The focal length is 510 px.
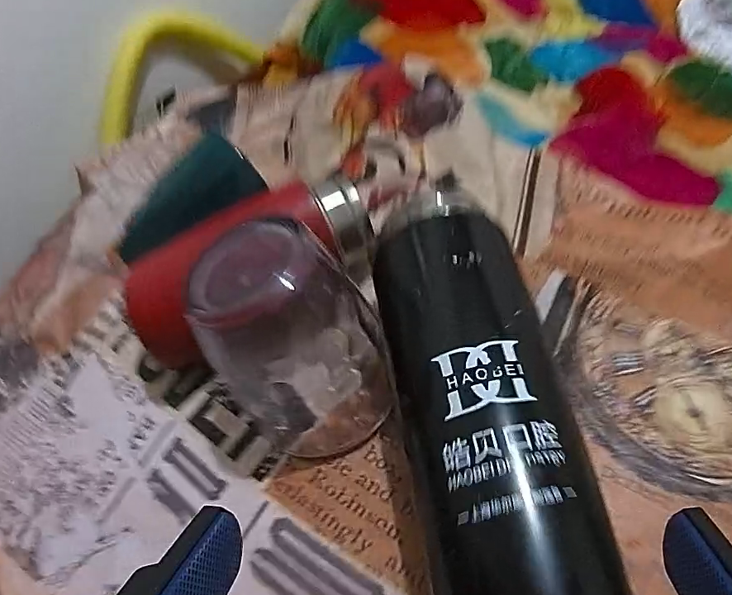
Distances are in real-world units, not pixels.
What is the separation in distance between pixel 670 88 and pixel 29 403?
738mm

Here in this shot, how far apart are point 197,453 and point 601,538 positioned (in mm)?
194

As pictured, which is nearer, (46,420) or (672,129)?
(46,420)

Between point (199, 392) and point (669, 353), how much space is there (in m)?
0.244

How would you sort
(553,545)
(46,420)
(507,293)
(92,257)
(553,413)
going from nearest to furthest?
(553,545), (553,413), (507,293), (46,420), (92,257)

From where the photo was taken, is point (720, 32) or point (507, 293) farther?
point (720, 32)

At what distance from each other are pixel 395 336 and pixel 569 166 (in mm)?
319

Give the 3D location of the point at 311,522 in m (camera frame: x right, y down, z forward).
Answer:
(-0.026, 0.096, 0.207)

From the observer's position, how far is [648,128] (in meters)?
0.462

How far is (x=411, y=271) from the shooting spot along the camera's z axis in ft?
0.648

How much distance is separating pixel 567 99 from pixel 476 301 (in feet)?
1.633

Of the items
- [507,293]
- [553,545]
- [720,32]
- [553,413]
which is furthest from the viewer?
[720,32]

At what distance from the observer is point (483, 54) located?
57.5 cm

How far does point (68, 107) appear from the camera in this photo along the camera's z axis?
102.6 centimetres

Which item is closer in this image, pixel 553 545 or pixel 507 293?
pixel 553 545

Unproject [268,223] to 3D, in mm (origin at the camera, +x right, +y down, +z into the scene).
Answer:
(-39, -30, 199)

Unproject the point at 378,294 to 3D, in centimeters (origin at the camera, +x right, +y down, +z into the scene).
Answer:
(0.5, -0.1, 21.1)

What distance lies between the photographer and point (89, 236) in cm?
46.7

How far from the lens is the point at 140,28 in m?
1.061

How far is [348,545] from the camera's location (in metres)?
0.197

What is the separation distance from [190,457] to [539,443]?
17.7 centimetres

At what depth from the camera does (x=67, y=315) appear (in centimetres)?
43.4

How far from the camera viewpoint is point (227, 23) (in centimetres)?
129.4
